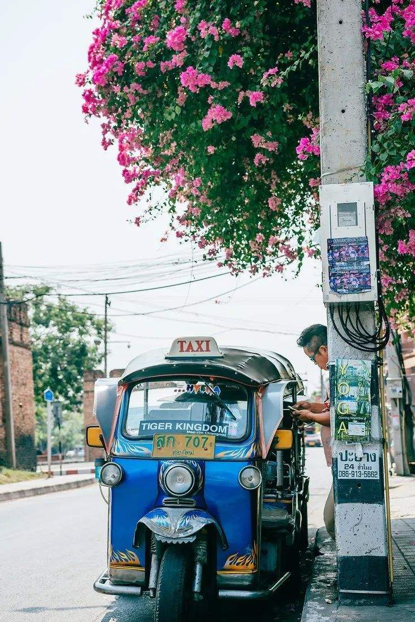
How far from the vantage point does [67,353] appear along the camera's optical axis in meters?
56.1

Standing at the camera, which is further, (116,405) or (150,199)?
(150,199)

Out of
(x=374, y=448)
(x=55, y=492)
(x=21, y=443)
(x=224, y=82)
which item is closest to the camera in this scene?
(x=374, y=448)

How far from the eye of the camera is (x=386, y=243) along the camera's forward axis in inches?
318

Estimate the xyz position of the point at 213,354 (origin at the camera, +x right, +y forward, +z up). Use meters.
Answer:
(0.05, 6.85, -0.37)

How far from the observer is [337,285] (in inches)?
242

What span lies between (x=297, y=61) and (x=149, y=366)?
3165 millimetres

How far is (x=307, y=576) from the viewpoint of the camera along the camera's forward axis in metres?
8.38

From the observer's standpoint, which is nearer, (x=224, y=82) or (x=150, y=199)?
(x=224, y=82)

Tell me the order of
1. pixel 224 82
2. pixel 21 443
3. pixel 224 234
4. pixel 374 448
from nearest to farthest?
pixel 374 448, pixel 224 82, pixel 224 234, pixel 21 443

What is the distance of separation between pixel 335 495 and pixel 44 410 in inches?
2355

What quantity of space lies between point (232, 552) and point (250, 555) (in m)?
0.14

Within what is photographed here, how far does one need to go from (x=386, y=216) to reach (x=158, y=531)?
3.28 metres

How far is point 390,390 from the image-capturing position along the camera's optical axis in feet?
64.4

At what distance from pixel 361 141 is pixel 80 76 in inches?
153

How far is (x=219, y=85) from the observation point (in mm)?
8005

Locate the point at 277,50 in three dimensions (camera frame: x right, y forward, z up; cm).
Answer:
(71, 828, 265)

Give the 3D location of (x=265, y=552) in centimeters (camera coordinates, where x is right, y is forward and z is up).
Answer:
(46, 650, -192)

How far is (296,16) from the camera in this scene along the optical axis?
313 inches

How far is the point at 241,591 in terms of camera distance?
599 centimetres

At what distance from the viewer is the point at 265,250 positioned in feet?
33.7

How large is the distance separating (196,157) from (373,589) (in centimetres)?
482
